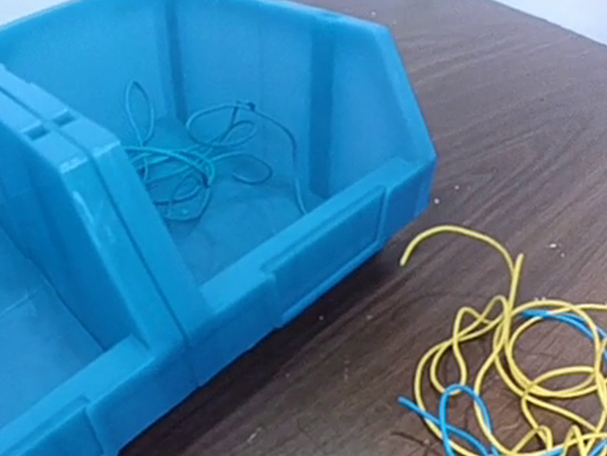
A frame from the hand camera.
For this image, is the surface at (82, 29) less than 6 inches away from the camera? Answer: No
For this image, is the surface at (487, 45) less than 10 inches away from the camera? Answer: No
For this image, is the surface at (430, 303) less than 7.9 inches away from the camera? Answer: No
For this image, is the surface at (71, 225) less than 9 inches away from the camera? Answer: Yes
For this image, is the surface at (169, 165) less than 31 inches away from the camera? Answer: Yes
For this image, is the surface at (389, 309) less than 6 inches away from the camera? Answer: No
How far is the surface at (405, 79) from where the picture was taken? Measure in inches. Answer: 9.6 inches
